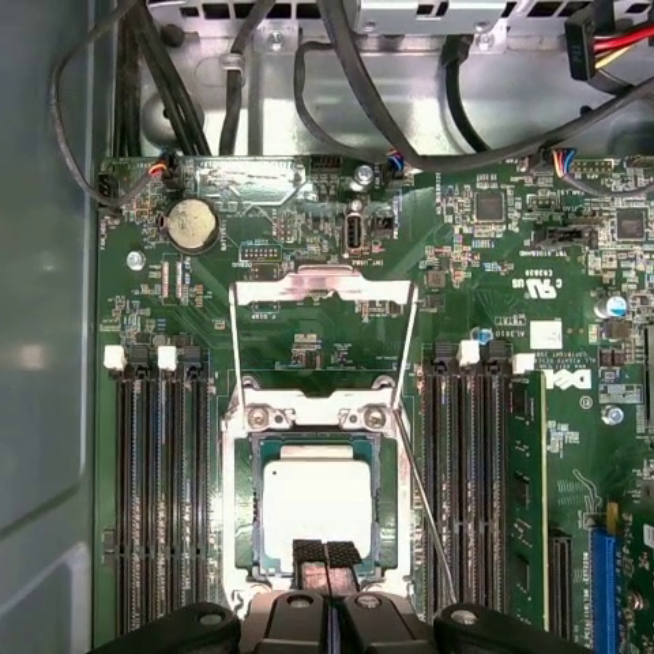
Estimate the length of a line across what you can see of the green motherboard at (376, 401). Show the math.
Real size ≈ 22.6 cm
Edges: (97, 398), (648, 405)
Size in the image = √((648 − 97)² + (405 − 398)²) = 551 px
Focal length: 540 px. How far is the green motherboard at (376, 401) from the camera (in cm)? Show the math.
Distance = focal length × real size ÷ size in the image = 540 × 22.6 ÷ 551 = 22.1 cm
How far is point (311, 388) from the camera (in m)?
0.221
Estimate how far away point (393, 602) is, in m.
0.109
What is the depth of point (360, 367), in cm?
22.1
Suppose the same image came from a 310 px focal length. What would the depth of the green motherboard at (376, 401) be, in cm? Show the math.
Distance = focal length × real size ÷ size in the image = 310 × 22.6 ÷ 551 = 12.7 cm
